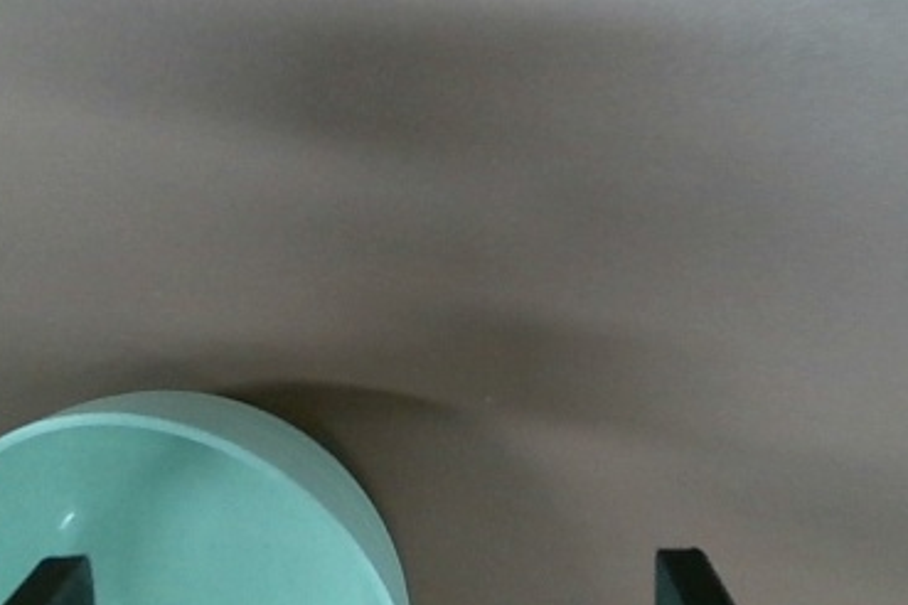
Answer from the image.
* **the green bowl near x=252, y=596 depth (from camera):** 28.7 centimetres
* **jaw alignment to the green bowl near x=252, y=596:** left by 4.5 centimetres; down by 6.9 centimetres
